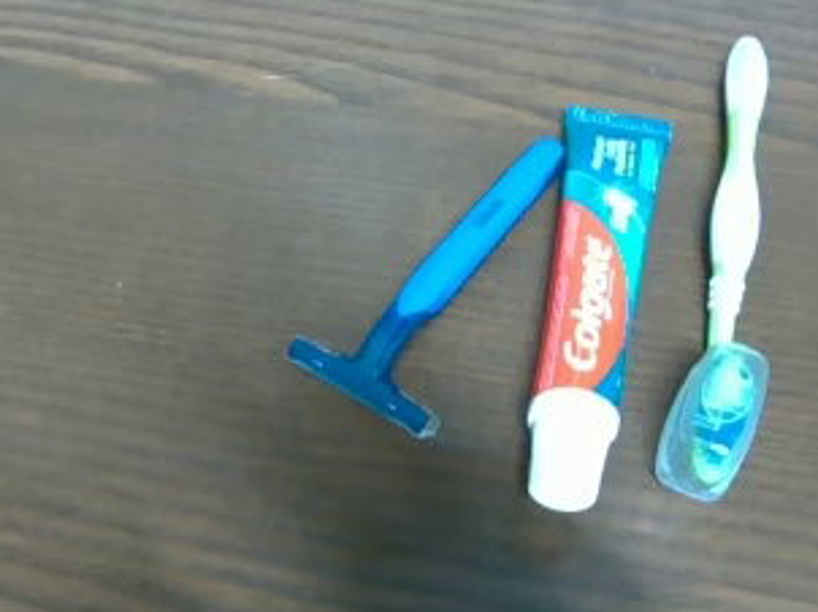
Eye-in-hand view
Input: Please determine how far apart the toothpaste tube at column 618, row 144 and the blue ridged handle at column 456, row 261 are. Use a full sentence.
Output: The toothpaste tube at column 618, row 144 and the blue ridged handle at column 456, row 261 sit about 7.5 centimetres from each other.
Input: Would a 4 centimetres slot accommodate the toothpaste tube at column 618, row 144 widthwise? Write 1 for yes and 0 for no.
Output: 1
Input: distance from camera to the blue ridged handle at column 456, row 261? Use a full sentence.
Output: The blue ridged handle at column 456, row 261 sits 23.8 centimetres from the camera.
